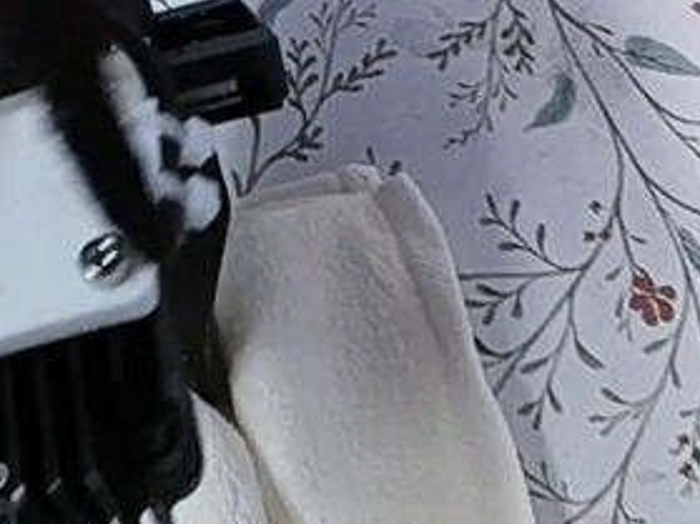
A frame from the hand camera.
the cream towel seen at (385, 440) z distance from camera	8.8in
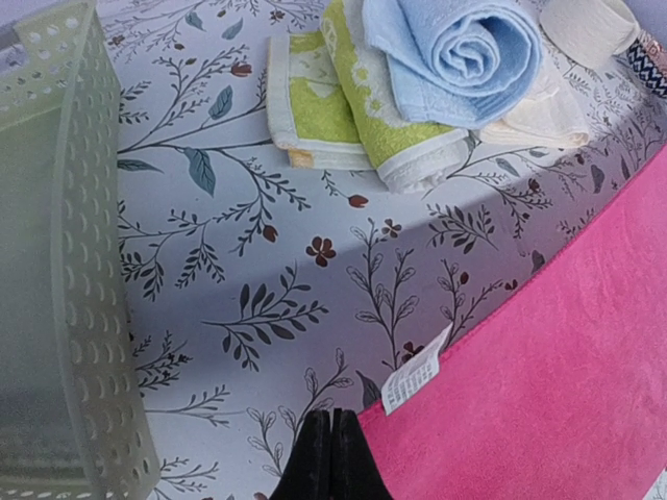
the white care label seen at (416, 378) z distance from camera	4.1in
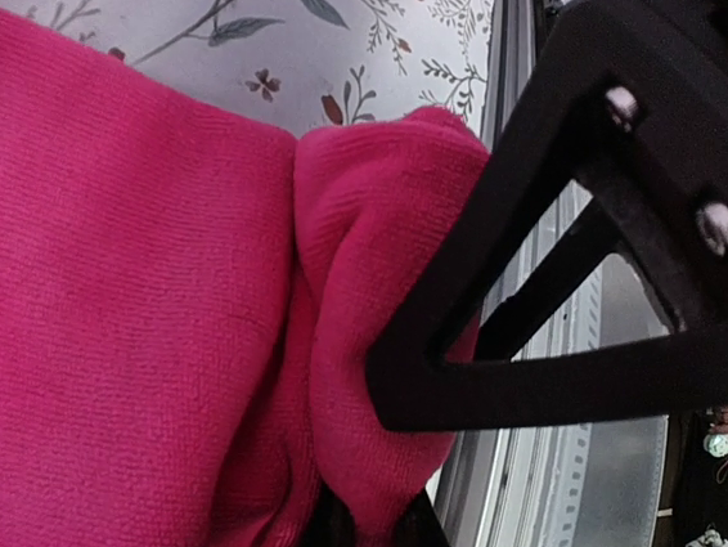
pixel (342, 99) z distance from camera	5.4in
